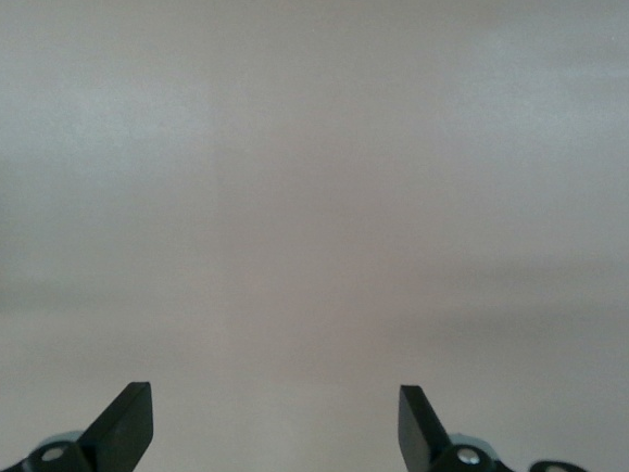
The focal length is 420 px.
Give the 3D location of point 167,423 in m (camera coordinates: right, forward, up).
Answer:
(-0.221, 0.622, -0.283)

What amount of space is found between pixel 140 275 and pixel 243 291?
0.489 ft

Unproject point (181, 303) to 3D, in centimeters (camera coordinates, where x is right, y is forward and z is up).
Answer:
(-19.0, 59.7, -9.6)

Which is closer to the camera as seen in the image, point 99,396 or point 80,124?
point 80,124

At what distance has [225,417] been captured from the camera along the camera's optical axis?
619 mm

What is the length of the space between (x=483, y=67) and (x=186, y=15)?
0.39 metres

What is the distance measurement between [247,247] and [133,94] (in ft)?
0.84

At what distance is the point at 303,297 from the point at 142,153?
29.7 centimetres

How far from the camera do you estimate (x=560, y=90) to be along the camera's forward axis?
55.1 cm

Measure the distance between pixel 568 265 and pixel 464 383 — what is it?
0.22m

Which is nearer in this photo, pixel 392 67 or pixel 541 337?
pixel 392 67

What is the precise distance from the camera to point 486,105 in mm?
554

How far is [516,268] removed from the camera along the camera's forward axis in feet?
1.91

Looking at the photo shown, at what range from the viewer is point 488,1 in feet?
1.76

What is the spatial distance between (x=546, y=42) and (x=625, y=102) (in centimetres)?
13.0

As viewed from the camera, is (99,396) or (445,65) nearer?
(445,65)

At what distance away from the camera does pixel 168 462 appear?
63.1 cm

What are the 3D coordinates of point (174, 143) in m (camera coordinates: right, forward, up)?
(-0.190, 0.567, 0.125)

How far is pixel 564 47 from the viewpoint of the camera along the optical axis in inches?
21.39

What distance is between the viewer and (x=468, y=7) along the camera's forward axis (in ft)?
1.77

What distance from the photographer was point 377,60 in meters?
0.55
